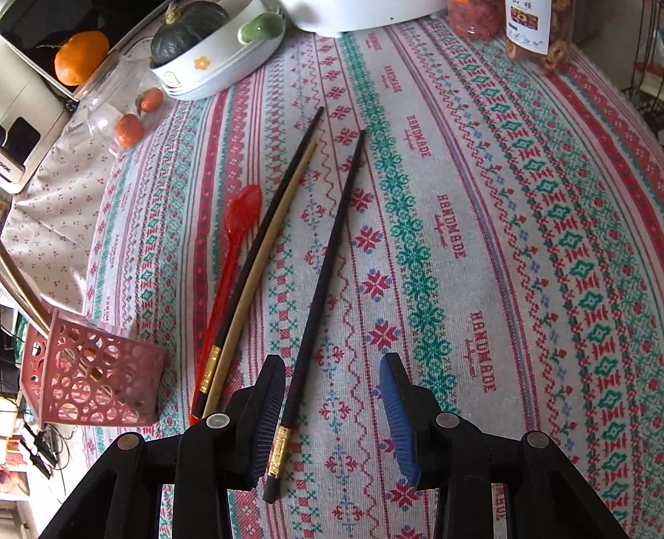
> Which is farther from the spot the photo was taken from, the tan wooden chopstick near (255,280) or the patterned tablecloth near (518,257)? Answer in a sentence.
The tan wooden chopstick is farther.
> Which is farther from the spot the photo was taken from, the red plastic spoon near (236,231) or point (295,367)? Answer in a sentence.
The red plastic spoon near (236,231) is farther.
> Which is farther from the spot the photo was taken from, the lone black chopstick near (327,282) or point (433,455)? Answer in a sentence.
The lone black chopstick near (327,282) is farther.
